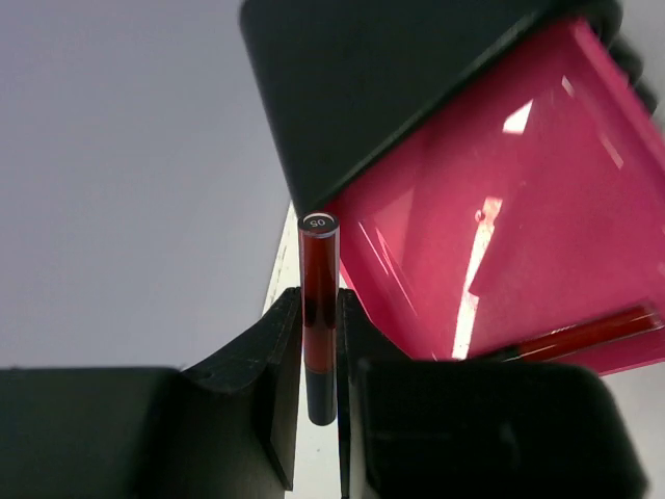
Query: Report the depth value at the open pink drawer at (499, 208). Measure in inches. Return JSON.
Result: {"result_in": 8.8}
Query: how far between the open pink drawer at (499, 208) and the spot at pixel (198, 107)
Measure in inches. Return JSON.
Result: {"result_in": 13.5}
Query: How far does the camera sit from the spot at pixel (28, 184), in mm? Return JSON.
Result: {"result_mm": 360}
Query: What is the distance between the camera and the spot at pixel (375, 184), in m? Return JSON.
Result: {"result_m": 0.259}
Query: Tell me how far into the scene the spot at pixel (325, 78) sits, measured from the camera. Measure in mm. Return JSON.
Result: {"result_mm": 232}
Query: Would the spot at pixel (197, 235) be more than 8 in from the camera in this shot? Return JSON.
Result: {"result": true}
